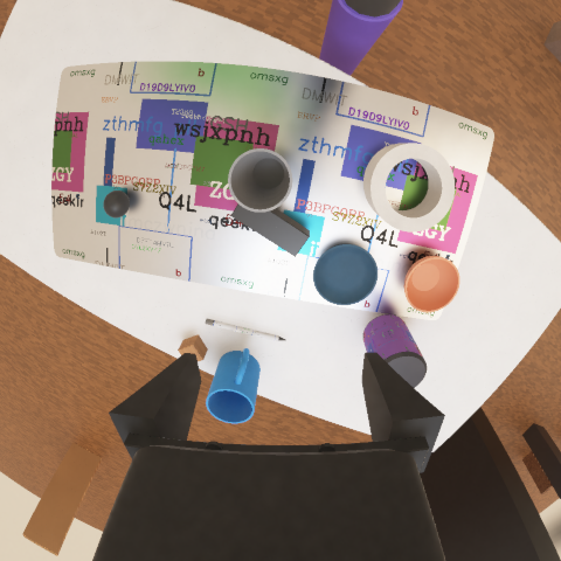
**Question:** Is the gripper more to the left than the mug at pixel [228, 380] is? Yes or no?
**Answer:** no

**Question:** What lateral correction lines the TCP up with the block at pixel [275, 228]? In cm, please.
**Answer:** left 2.1 centimeters

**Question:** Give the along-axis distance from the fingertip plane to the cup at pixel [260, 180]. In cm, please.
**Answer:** 32.2 centimeters

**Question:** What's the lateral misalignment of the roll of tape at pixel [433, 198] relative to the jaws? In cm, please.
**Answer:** right 18.7 centimeters

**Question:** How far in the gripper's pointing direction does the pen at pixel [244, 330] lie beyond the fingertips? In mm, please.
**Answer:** 321 millimeters

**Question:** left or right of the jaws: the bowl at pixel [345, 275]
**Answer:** right

